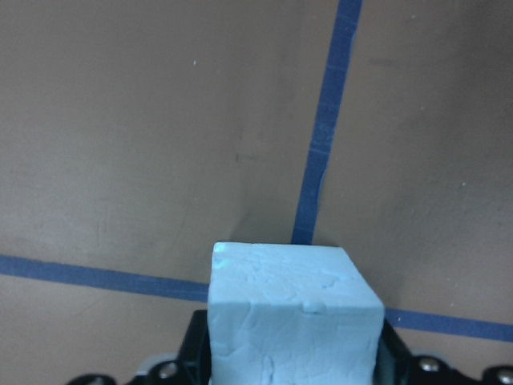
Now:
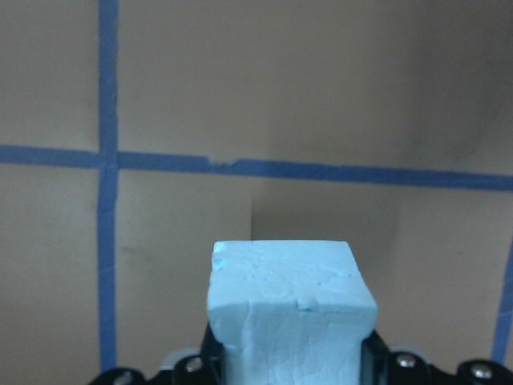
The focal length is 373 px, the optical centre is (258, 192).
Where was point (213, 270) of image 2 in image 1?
moved
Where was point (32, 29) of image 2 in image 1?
out of view
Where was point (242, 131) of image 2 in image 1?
out of view
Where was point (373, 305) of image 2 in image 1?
moved
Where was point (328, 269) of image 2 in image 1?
moved
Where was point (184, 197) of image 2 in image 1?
out of view
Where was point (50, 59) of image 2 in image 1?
out of view
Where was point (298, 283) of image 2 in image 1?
moved
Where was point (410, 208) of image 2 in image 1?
[144, 317]
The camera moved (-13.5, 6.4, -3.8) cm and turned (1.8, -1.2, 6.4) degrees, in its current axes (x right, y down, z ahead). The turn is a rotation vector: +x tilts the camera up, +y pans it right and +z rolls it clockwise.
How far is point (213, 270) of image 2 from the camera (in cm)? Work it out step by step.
In image 1: it moved, so can't triangulate
Estimated depth ~ 15.1 cm
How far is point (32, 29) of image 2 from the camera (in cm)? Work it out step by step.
In image 1: out of view, so can't triangulate
Estimated depth ~ 19.3 cm
